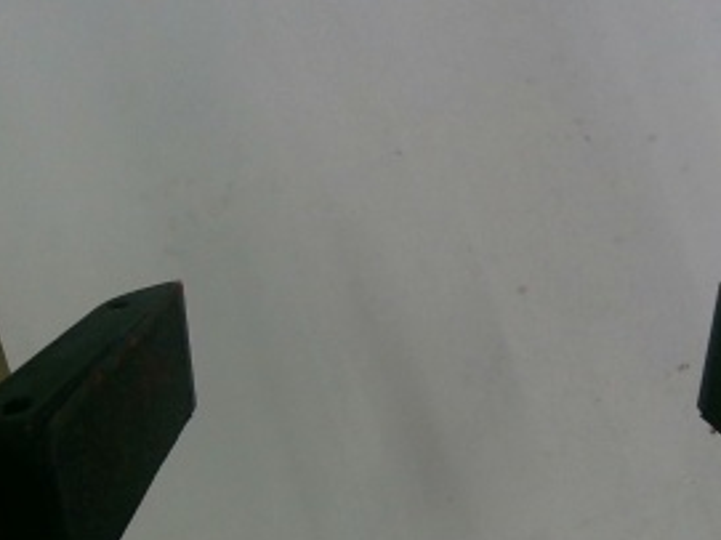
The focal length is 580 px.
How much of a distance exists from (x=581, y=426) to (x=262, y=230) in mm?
120

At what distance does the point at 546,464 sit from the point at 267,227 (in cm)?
11.7

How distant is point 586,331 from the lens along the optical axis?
0.181 m

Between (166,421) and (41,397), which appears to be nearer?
(41,397)

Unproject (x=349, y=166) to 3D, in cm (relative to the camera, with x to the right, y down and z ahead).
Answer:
(-0.3, -3.3, 18.7)

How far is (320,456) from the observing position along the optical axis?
185 millimetres

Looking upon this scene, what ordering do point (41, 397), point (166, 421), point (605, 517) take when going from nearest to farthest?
point (41, 397) < point (166, 421) < point (605, 517)

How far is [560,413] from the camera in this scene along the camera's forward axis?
18.0cm

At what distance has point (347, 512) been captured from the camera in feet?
0.602

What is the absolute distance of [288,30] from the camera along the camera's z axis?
190 mm

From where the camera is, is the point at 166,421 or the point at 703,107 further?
the point at 703,107

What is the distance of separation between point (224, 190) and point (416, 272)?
0.067m

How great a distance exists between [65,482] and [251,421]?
0.127m

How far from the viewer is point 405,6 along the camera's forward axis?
0.188m

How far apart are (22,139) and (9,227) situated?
1.15 inches

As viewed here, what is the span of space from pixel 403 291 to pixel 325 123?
0.196ft

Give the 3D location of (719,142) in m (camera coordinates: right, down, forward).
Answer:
(0.116, -0.041, 0.180)

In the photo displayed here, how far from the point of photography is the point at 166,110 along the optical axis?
19.2cm

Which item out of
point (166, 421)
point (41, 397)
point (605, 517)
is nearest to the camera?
point (41, 397)

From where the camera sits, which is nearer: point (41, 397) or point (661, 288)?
point (41, 397)

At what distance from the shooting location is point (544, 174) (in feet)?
0.602

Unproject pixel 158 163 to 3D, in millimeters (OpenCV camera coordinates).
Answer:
(-65, -35, 192)

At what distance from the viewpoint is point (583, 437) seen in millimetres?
180
